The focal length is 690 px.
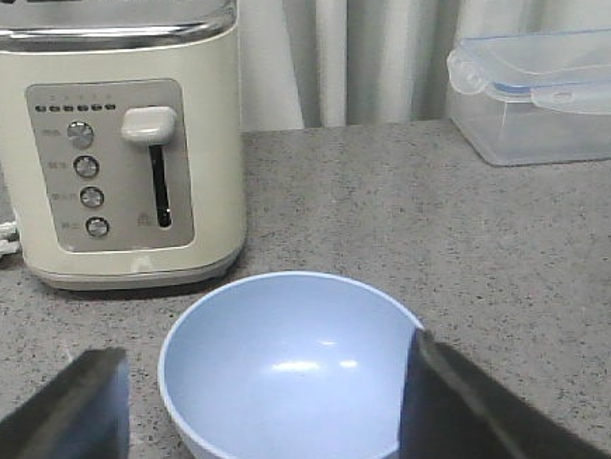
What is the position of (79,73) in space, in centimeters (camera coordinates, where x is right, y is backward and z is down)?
(-11.9, -35.7, -8.2)

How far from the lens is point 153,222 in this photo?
413mm

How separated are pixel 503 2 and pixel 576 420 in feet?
1.381

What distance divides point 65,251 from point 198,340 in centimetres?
11.7

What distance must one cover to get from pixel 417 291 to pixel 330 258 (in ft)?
0.218

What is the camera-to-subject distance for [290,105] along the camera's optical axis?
663mm

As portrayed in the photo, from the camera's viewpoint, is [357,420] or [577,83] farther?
[577,83]

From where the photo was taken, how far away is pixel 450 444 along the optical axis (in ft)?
0.318

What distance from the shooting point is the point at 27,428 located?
84 mm

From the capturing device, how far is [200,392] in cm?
35.3

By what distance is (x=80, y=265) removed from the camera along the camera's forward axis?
1.389ft

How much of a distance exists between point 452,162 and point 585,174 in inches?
4.18

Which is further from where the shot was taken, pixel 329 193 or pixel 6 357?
pixel 329 193

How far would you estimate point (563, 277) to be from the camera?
1.563ft

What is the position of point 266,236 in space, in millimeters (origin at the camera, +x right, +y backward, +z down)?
(-30, -515, 5)

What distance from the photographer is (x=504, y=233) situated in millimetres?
520

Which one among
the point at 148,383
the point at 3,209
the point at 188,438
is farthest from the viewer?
the point at 3,209

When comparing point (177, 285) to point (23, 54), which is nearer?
point (23, 54)

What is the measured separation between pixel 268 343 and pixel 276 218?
0.167 m

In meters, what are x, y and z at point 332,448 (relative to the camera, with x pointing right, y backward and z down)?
(0.013, -0.348, 0.110)

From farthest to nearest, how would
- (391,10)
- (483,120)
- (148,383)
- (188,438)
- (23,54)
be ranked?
1. (391,10)
2. (483,120)
3. (148,383)
4. (23,54)
5. (188,438)

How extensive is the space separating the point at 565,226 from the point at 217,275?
263 mm

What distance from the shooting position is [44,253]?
42.0cm
